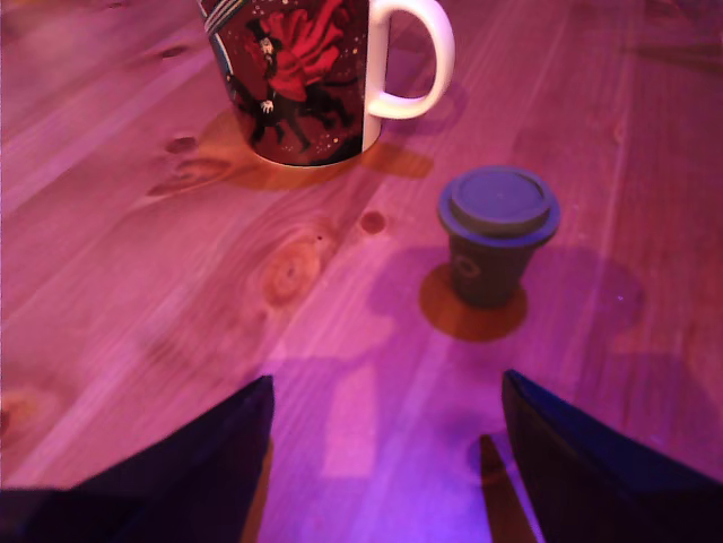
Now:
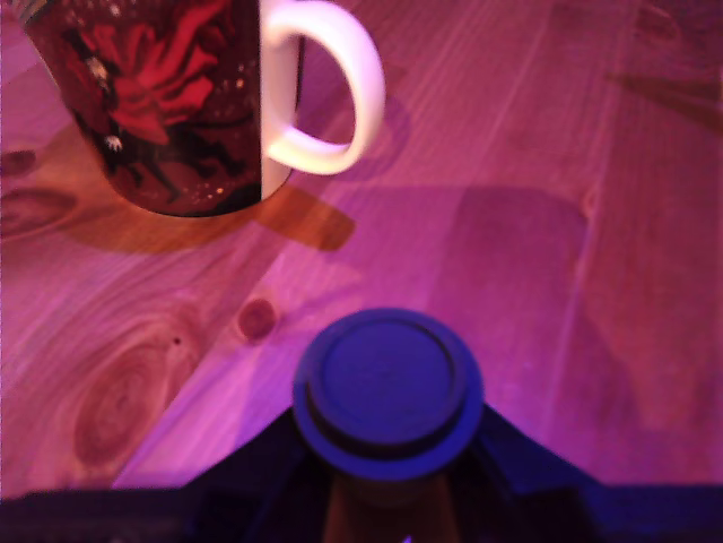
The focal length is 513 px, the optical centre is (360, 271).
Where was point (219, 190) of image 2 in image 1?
[335, 140]
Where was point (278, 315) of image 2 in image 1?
[387, 219]
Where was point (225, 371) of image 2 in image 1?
[357, 252]
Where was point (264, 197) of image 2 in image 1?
[364, 149]
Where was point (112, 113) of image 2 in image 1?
[271, 81]
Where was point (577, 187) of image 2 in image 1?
[607, 124]
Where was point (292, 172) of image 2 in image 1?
[381, 131]
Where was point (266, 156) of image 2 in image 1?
[367, 113]
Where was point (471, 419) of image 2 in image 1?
on the gripper
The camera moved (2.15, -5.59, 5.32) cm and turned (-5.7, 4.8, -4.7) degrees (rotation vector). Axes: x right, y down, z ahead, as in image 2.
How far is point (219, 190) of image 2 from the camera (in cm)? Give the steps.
In image 1: (335, 140)
Lens distortion: small
With the camera's turn undone = (335, 140) rotated by (5.7, -4.8, 4.7) degrees = (304, 79)
Parallax in y = 79 - 190 = -111 px
Pixels from centre = 79 - 271 = -192 px
Depth = (focal length * move down - pixels from centre * move ahead) / parallax = (513 * (-5.59) - (-192) * 5.32) / (-111) = (-2867.67 - (-1021.44)) / (-111) = -1846.23 / (-111) = 16.6 cm
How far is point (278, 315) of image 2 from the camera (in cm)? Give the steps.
In image 1: (387, 219)
Lens distortion: small
With the camera's turn undone = (387, 219) rotated by (5.7, -4.8, 4.7) degrees = (350, 168)
Parallax in y = 168 - 315 = -147 px
Pixels from centre = 168 - 271 = -103 px
Depth = (focal length * move down - pixels from centre * move ahead) / parallax = (513 * (-5.59) - (-103) * 5.32) / (-147) = (-2867.67 - (-547.96)) / (-147) = -2319.71 / (-147) = 15.8 cm
